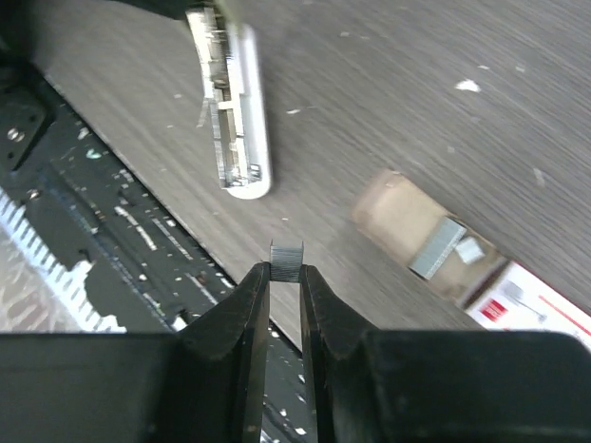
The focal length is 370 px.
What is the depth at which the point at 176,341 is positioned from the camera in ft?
0.124

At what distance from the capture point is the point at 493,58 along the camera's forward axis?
0.700ft

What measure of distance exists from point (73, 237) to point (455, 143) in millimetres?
298

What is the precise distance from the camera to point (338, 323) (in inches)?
3.39

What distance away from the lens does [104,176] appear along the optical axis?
0.985 feet

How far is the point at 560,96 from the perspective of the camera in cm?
20.4

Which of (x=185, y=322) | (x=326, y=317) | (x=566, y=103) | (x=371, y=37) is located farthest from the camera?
(x=185, y=322)

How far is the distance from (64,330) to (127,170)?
0.149 m

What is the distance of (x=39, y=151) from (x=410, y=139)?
30.7cm

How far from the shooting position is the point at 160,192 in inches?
11.17

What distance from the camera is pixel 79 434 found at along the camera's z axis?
0.029 m

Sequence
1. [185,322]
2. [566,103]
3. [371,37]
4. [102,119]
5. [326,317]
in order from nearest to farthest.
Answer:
[326,317], [566,103], [371,37], [185,322], [102,119]

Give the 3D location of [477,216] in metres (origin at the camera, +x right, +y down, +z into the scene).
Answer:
(0.105, -0.003, 0.216)

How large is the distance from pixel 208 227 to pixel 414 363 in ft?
0.820

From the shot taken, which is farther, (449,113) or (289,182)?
(289,182)

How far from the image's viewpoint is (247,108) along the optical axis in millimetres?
220

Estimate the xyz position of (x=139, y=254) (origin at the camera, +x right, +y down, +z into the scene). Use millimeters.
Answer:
(-122, 26, 289)

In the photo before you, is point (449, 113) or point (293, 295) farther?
point (293, 295)

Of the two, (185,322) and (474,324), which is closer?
(474,324)

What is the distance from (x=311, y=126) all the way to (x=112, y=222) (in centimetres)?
17.7

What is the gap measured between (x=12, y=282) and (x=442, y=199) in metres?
0.365

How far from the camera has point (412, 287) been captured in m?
0.227

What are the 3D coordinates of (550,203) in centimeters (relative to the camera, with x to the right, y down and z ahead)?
(14.0, -1.0, 20.5)
